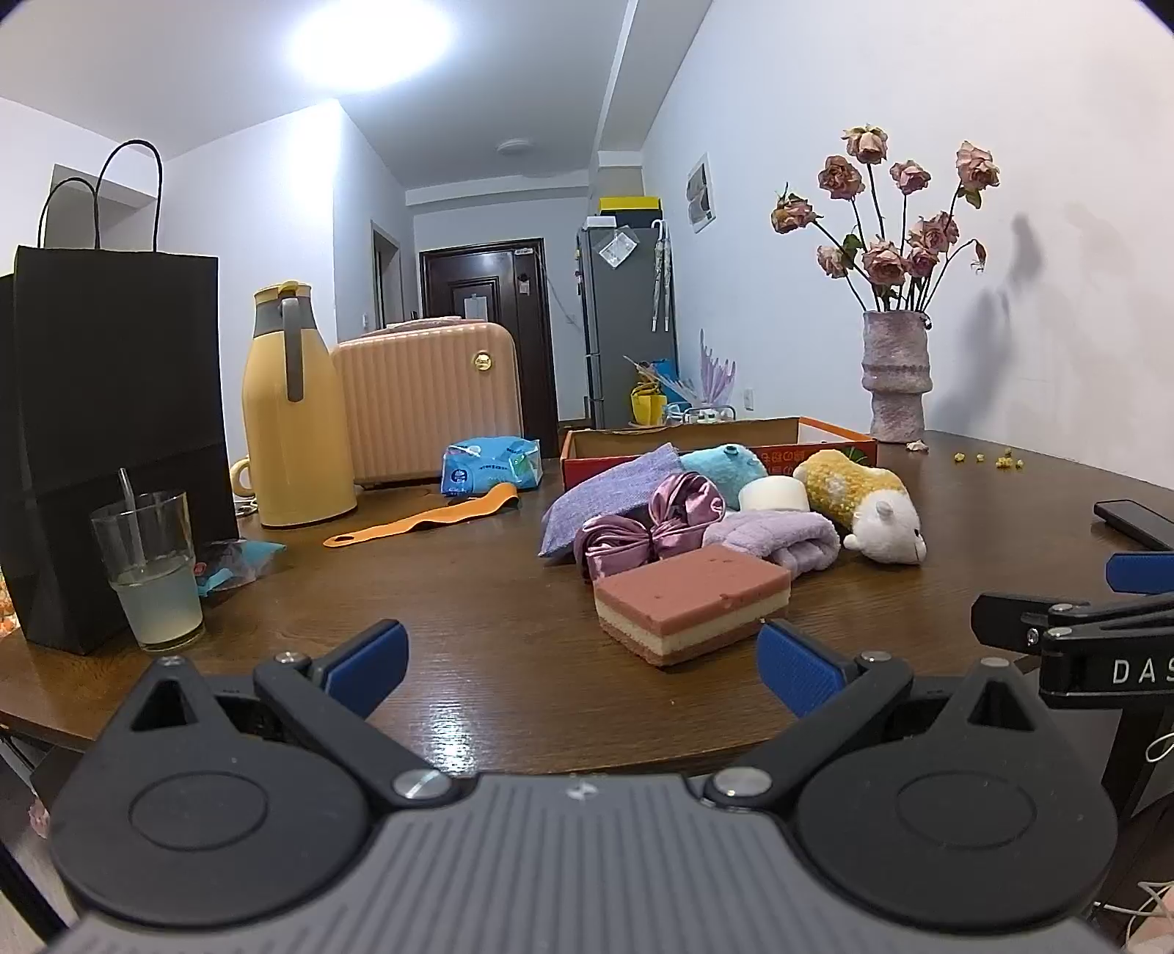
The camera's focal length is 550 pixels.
### If detections are sorted by top-left-origin y in descending order, which comes first, the bright ceiling light at pixel column 356, row 44 or the lilac fluffy towel roll at pixel column 797, row 541?
The lilac fluffy towel roll.

### If a reach ended at the lilac fluffy towel roll at pixel column 797, row 541 instead of the bright ceiling light at pixel column 356, row 44, which way must the arm go to fix it, right or left?
Left.

### A robot computes the horizontal offset from the bright ceiling light at pixel column 356, row 44 to the pink sponge block at pixel column 682, row 607 in image pixels, with x increasing rightward. Is that offset negative or positive?
Positive.

### Viewed in portrait after a clockwise quarter-turn, does the lilac fluffy towel roll at pixel column 797, row 541 lie toward the bottom or top?
Bottom.

### With depth measured from the camera, does `depth(the bright ceiling light at pixel column 356, row 44) < depth(the lilac fluffy towel roll at pixel column 797, row 541)` hold?
No.

